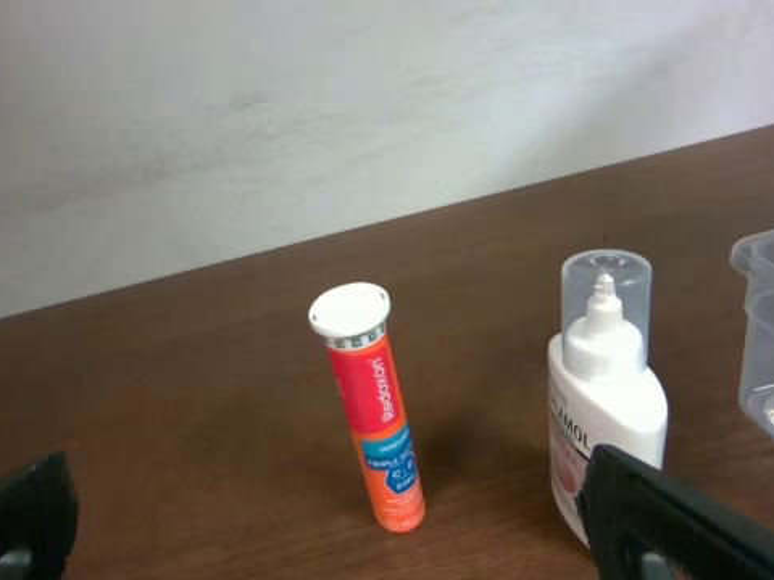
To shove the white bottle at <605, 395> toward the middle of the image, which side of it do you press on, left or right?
Right

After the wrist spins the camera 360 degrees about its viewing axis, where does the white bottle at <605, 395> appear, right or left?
Right

